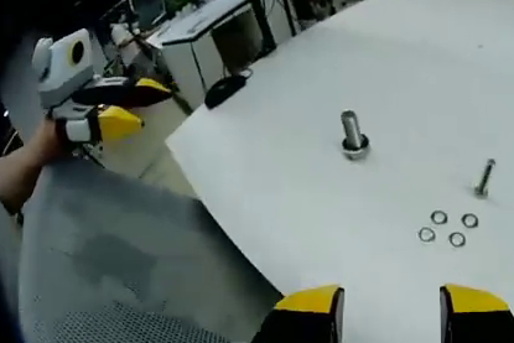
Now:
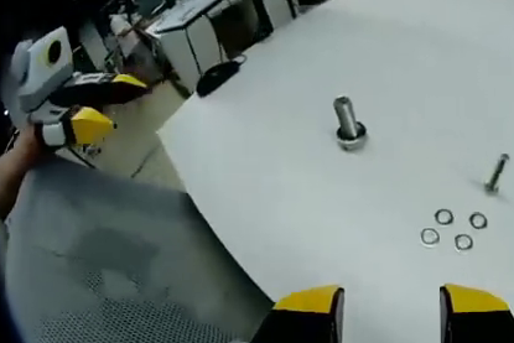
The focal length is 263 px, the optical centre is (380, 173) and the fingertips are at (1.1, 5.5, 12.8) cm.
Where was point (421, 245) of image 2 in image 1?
[418, 243]
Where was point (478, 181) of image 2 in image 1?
[469, 185]
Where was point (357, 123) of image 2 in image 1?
[361, 135]
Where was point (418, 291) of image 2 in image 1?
[416, 289]
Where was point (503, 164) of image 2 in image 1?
[490, 168]
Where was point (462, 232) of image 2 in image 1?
[455, 230]
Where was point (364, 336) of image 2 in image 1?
[367, 332]
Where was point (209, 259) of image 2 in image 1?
[220, 260]
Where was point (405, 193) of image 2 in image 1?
[404, 198]
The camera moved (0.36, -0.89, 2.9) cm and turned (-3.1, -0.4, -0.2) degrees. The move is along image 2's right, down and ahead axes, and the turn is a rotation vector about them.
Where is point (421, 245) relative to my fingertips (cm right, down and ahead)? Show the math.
Match in image 1: (418, 243)
Lens distortion: small
Corrected for the turn = (418, 243) rotated by (3.1, 0.4, 0.2) degrees = (419, 228)
Shift in y = 228 - 245 = -17 px
Pixels from centre = 228 - 173 = 55 px
Depth = (focal length × move down - pixels from centre × move ahead) / shift = (263 × (-0.89) - 55 × 2.9) / (-17) = (-234.07 - 159.5) / (-17) = -393.57 / (-17) = 23.2 cm
Right of the camera ≈ 3.7 cm
Down from the camera ≈ 6.7 cm
Offset = (right, down, depth) - fingertips = (3.7, 6.7, 23.2) - (1.1, 5.5, 12.8) = (2.6, 1.2, 10.4) cm
Between the fingers? no
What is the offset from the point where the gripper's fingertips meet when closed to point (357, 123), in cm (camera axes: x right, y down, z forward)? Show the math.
Match in image 1: (361, 135)
Lens distortion: small
Corrected for the turn = (361, 135) rotated by (3.1, 0.4, 0.2) degrees = (363, 120)
Shift in x = 363 - 357 = 6 px, too small to triangulate
Depth by eye ≈ 30.9 cm
Right of the camera ≈ -2.8 cm
Down from the camera ≈ -6.0 cm
Offset = (right, down, depth) - fingertips = (-2.8, -6.0, 30.9) - (1.1, 5.5, 12.8) = (-3.9, -11.5, 18.1) cm
Between the fingers? no
